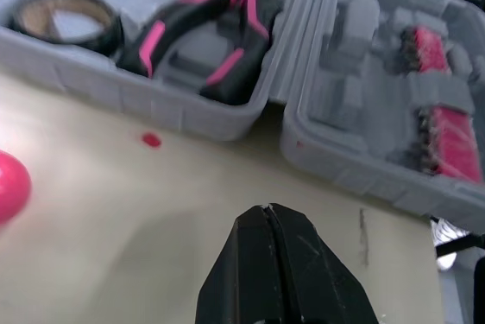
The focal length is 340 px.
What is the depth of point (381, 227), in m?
0.130
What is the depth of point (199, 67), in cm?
15.1
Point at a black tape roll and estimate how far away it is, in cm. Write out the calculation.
Location: (33, 14)
Edge pixels: (16, 6), (122, 30)
Size in the image = √((122 − 16)² + (30 − 6)²) = 109 px
Physical size ≈ 4.4 cm
Distance = focal length × physical size ÷ size in the image = 340 × 4.4 ÷ 109 = 13.7 cm
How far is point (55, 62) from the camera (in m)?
0.125
